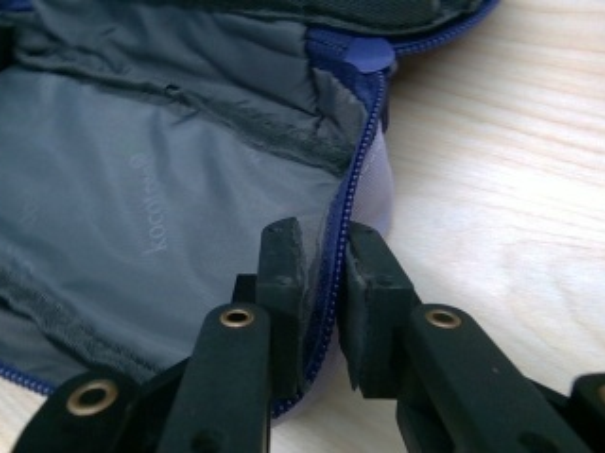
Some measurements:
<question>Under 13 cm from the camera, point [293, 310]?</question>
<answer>yep</answer>
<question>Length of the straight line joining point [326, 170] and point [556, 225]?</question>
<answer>I'd say 7.0 cm.</answer>
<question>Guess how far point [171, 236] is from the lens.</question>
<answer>12.4 cm, roughly.</answer>
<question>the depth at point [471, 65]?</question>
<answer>Looks like 15.4 cm.</answer>
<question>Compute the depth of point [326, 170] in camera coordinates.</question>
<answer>It's about 12.0 cm away.</answer>
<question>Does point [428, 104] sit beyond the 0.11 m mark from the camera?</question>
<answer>yep</answer>
